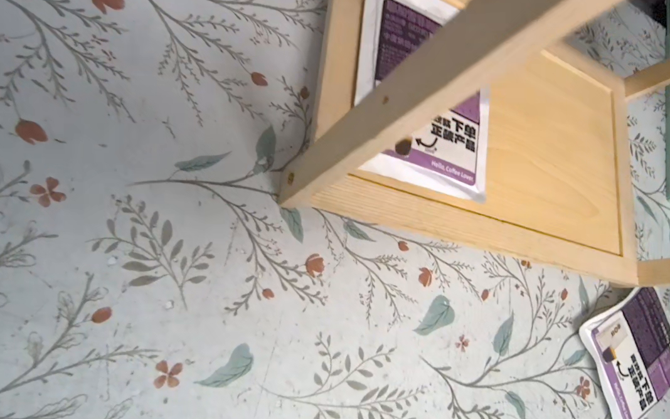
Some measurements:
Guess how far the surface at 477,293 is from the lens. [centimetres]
28.5 centimetres.
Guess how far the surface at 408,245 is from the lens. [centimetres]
26.9 centimetres.
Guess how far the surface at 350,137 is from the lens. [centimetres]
15.9 centimetres.
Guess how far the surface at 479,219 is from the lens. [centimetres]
26.7 centimetres.
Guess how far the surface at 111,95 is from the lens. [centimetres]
21.4 centimetres.
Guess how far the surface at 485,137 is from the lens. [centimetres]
27.3 centimetres.
